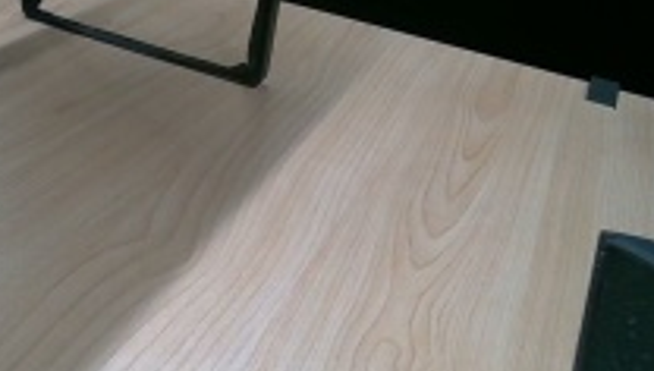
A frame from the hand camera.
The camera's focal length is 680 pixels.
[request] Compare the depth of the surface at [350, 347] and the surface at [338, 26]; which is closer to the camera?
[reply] The surface at [350, 347]
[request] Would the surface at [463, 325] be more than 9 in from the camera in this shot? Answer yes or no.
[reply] Yes
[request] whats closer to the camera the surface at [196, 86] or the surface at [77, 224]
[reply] The surface at [77, 224]
